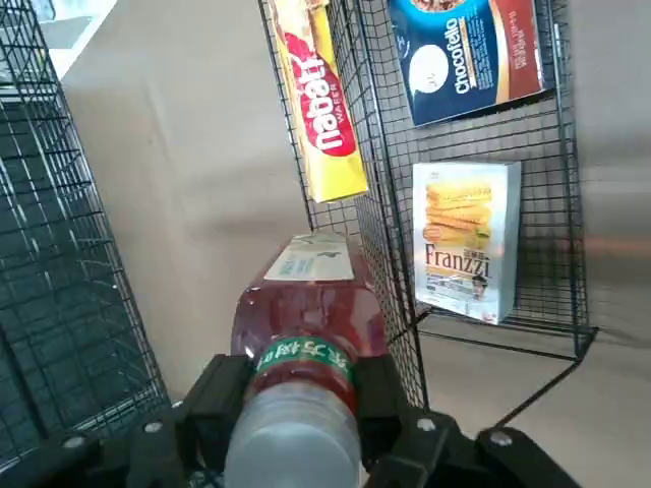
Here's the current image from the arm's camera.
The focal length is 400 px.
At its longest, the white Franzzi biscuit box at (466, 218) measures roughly 15.5 centimeters.
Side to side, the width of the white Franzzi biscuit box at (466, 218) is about 10.2 centimeters.
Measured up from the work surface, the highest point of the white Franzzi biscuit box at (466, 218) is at 5.4 centimeters.
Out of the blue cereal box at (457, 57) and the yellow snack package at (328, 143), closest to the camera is the yellow snack package.
